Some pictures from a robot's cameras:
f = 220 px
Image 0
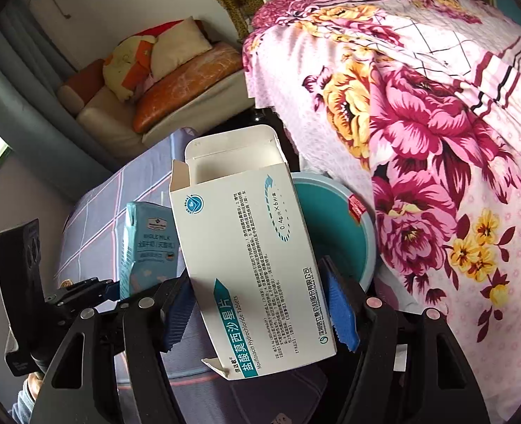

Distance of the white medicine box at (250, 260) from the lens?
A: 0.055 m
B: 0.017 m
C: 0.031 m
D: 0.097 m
D
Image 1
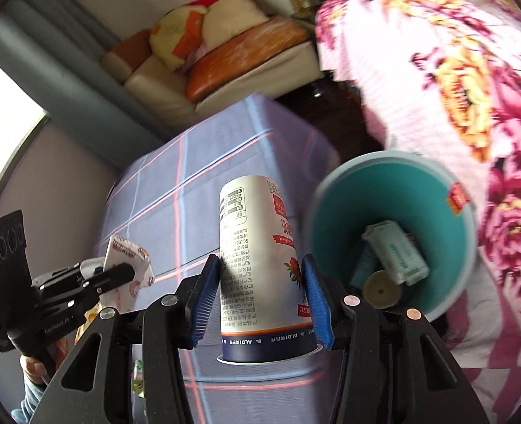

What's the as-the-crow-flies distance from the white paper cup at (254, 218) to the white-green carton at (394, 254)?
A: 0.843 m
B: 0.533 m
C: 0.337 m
C
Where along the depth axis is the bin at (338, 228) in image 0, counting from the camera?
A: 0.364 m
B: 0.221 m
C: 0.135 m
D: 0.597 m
A
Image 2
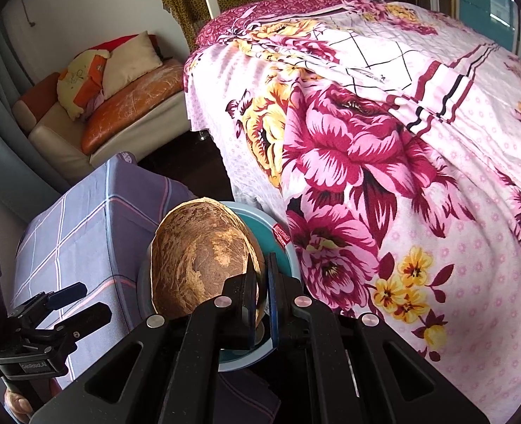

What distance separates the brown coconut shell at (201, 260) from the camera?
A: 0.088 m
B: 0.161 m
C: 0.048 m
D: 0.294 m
B
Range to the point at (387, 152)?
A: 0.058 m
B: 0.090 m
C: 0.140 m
C
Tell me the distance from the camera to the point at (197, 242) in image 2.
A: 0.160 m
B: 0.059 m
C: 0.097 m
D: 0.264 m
A
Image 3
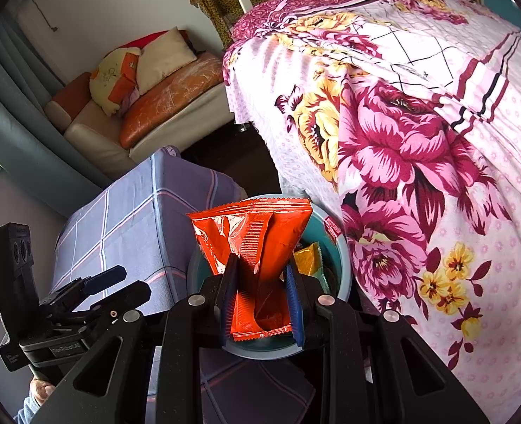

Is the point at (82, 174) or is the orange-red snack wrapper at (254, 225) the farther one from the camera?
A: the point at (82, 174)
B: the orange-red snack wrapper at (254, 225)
A
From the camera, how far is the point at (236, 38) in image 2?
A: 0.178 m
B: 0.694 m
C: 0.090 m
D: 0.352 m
D
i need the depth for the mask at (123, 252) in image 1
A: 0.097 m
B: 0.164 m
B
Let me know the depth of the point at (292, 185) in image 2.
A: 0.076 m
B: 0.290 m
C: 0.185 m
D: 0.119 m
C
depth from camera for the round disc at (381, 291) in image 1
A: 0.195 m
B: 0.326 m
B
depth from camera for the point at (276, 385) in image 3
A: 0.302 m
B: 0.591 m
A
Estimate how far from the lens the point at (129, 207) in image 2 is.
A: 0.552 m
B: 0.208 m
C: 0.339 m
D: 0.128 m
C
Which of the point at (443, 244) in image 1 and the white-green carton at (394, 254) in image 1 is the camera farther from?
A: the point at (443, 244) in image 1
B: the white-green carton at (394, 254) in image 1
B
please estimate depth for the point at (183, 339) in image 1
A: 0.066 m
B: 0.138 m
A
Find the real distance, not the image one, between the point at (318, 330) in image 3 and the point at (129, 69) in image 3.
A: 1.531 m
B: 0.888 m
A
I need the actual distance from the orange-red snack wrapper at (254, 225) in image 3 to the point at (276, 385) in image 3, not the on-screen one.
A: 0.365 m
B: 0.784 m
A
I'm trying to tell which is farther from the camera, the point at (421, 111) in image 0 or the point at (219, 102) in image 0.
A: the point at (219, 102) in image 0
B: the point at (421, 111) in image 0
A
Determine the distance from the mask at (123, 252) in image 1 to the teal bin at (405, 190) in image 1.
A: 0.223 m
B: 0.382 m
B
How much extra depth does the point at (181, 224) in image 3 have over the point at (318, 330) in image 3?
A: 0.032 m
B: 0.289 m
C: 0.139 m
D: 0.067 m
B
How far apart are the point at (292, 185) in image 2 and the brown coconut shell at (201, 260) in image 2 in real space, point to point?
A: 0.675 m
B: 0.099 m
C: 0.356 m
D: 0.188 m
B
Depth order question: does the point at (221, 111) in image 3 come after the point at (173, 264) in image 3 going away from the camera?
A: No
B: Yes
B
